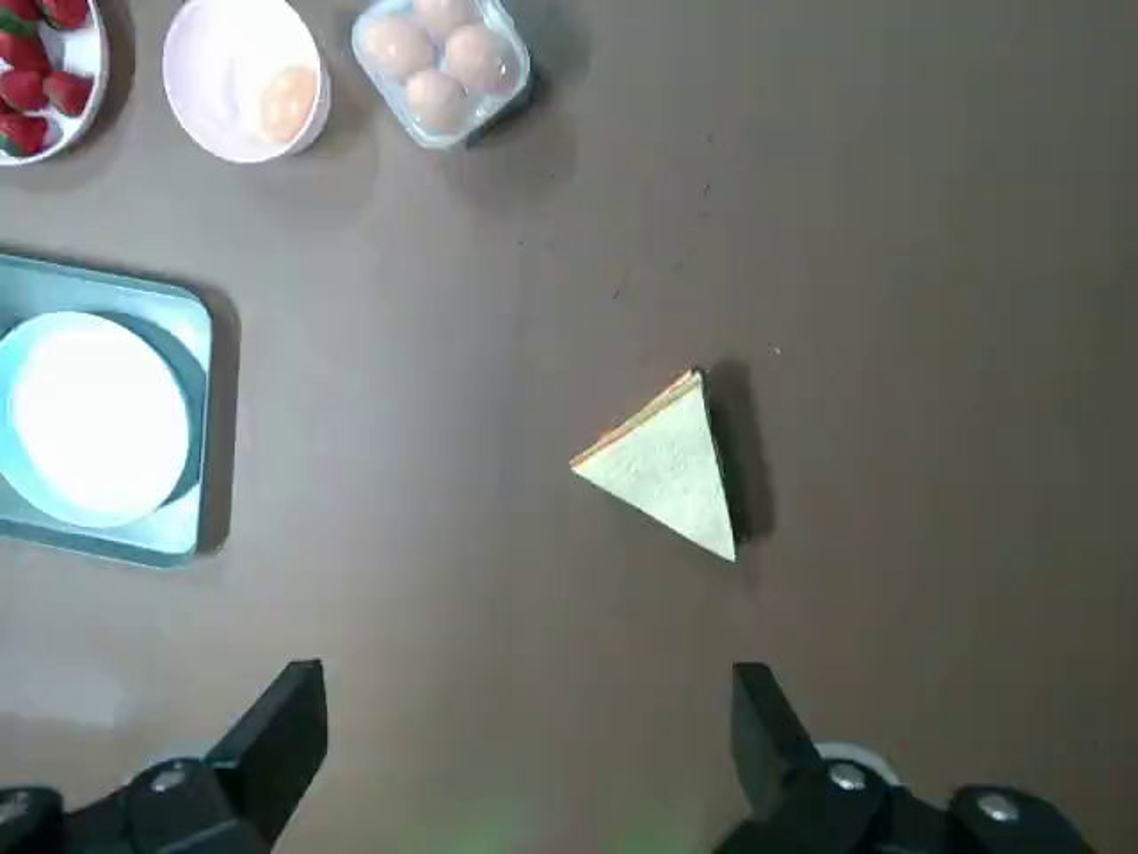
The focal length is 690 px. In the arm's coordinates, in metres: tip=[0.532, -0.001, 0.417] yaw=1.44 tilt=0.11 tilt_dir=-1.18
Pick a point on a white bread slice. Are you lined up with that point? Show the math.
White bread slice: at (658, 461)
Going straight down, the gripper lands at: (611, 410)
Gap right in the picture ~ 0.037 m
Gap up in the picture ~ -0.031 m
Picture right, in the arm's axes = (cos(yaw), sin(yaw)) = (cos(1.44), sin(1.44)) = (0.130, 0.991)
Picture up, in the arm's axes = (-sin(yaw), cos(yaw)) = (-0.991, 0.130)
Move = gap right * picture right + gap up * picture up = 0.037 * (0.130, 0.991) + (-0.031) * (-0.991, 0.130) = (0.036, 0.033) m
New position = tip + move = (0.532, -0.001) + (0.036, 0.033) = (0.568, 0.032) m
Distance to move = sqrt(0.036**2 + 0.033**2) = 0.049 m
Lined up (within 0.02 m)? 0.049 >= 0.02, so no
